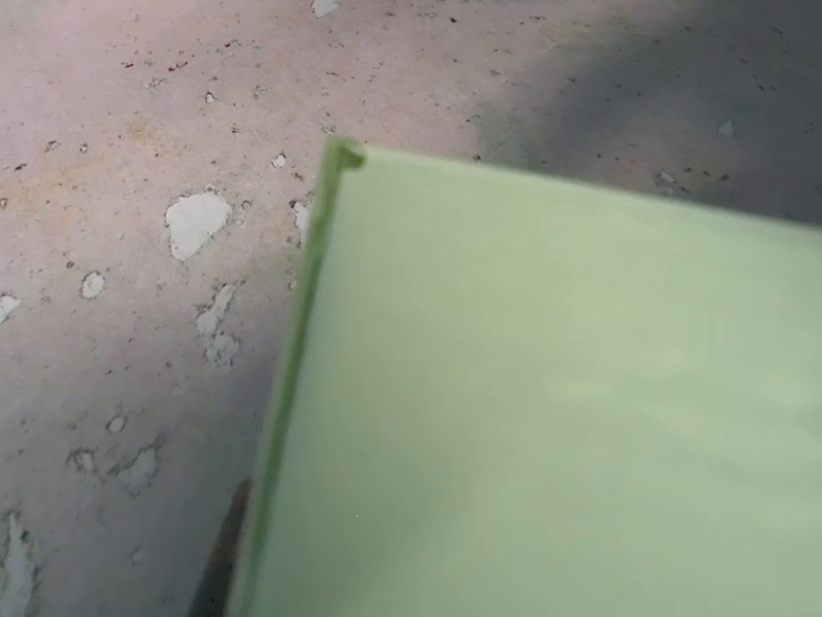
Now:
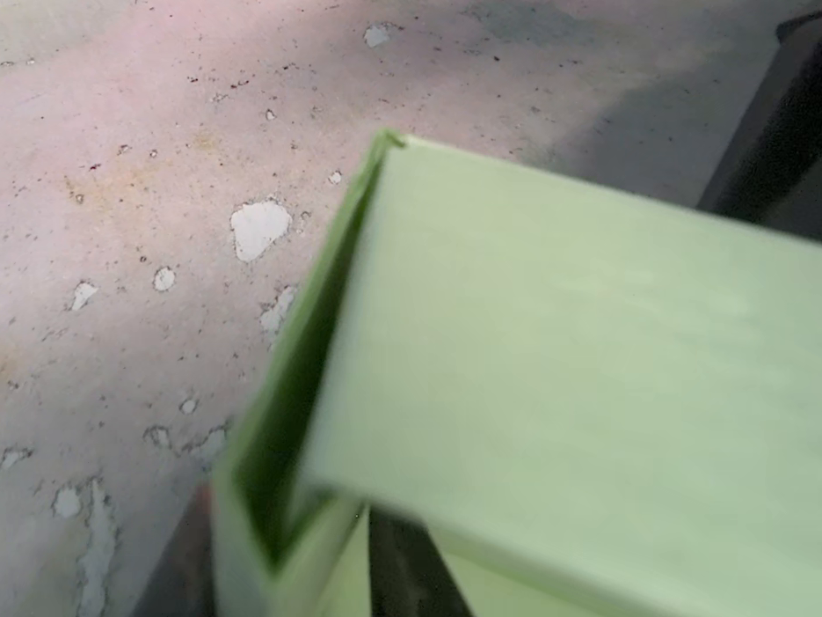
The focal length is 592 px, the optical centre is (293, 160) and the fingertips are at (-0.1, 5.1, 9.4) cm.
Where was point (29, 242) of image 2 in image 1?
out of view
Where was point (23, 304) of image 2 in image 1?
out of view
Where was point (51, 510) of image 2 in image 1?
out of view
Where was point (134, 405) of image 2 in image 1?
[56, 427]
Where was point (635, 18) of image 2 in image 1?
out of view
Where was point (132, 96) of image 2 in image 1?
[62, 87]
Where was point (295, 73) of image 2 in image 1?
[238, 50]
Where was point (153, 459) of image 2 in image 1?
[76, 486]
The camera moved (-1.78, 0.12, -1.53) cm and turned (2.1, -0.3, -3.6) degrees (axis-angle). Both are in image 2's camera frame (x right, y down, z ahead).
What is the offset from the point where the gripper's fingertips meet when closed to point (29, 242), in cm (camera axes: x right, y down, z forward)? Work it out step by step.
In image 1: out of view, so can't triangulate
Depth by eye ≈ 18.6 cm
Right of the camera ≈ -8.3 cm
Down from the camera ≈ 2.4 cm
Offset = (right, down, depth) − fingertips = (-8.3, 2.4, 18.6) − (-0.1, 5.1, 9.4) = (-8.2, -2.7, 9.2) cm
Between the fingers? no
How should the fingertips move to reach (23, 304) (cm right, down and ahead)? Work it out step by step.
In image 1: out of view, so can't triangulate
Depth by eye ≈ 17.2 cm
Right of the camera ≈ -7.8 cm
Down from the camera ≈ 3.9 cm
Offset = (right, down, depth) − fingertips = (-7.8, 3.9, 17.2) − (-0.1, 5.1, 9.4) = (-7.7, -1.2, 7.8) cm
Between the fingers? no
